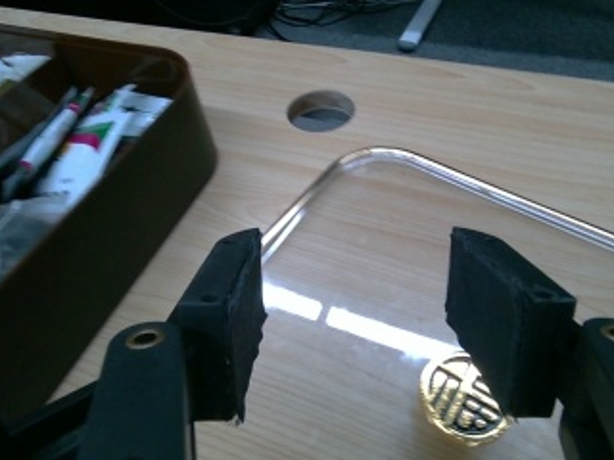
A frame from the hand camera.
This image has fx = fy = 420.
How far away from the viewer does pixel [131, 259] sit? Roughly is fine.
It's 9 inches away.

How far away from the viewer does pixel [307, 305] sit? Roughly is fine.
It's 8 inches away.

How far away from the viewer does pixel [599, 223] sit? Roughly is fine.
It's 9 inches away.

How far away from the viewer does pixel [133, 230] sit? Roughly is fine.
It's 9 inches away.

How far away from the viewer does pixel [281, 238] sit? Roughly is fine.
It's 9 inches away.

